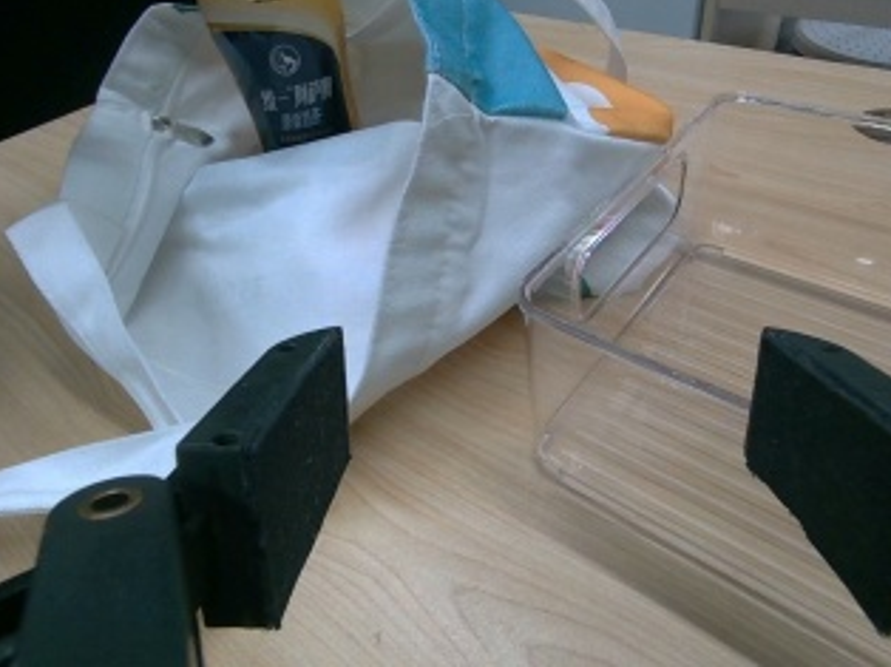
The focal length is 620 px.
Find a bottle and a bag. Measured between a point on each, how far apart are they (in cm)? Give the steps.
Bottle: pixel (276, 26), depth ≈ 25.4 cm
Bag: pixel (211, 248), depth ≈ 29.3 cm
Gap in the image plane ≈ 9.8 cm
Depth gap = 29.3 - 25.4 = 3.9 cm
Straight-line distance = √(gap in the image plane² + depth gap²) = √(9.8² + 3.9²) = 10.5 cm
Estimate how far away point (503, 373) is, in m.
0.26
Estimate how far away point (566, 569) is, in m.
0.19
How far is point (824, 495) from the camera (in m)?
0.08
